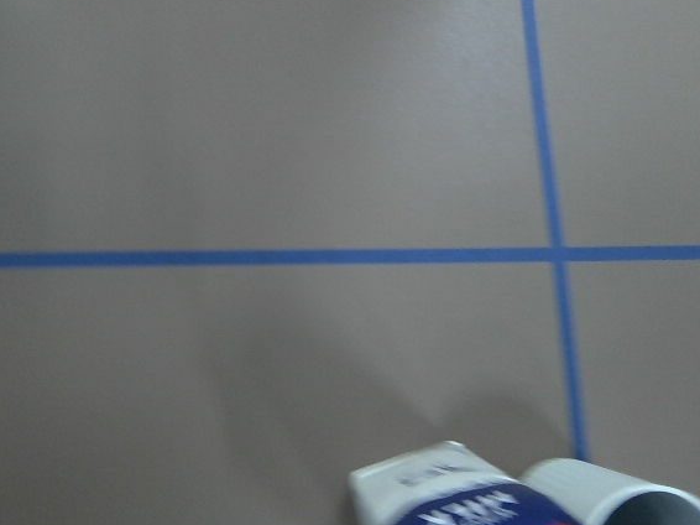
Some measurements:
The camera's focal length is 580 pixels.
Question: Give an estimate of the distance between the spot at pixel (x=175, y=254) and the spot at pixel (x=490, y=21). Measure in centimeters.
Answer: The Euclidean distance from the spot at pixel (x=175, y=254) to the spot at pixel (x=490, y=21) measures 28.1 centimeters.

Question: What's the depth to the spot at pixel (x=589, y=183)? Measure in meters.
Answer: The camera sees the spot at pixel (x=589, y=183) at a depth of 0.413 meters.

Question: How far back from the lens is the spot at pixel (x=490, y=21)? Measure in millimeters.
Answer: In camera coordinates, the spot at pixel (x=490, y=21) has a depth of 425 millimeters.

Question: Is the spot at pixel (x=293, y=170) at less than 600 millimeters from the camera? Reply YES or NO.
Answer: YES

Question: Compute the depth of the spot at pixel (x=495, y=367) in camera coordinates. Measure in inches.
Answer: The distance from the camera to the spot at pixel (x=495, y=367) is 15.2 inches.

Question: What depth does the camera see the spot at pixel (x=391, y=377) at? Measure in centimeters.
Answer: Along the camera's viewing axis, the spot at pixel (x=391, y=377) is 37.9 centimeters out.

